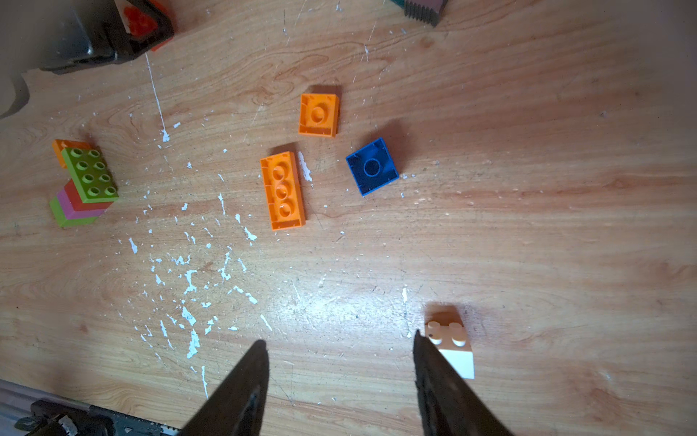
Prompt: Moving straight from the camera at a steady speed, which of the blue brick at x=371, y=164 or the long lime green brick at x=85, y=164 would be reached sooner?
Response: The blue brick.

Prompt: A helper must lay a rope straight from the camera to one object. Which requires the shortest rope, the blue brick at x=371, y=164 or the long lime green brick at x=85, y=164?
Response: The blue brick.

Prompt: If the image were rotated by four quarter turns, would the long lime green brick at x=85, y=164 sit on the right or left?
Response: Left.

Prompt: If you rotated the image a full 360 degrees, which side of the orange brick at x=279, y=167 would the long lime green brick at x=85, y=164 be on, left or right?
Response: Left.

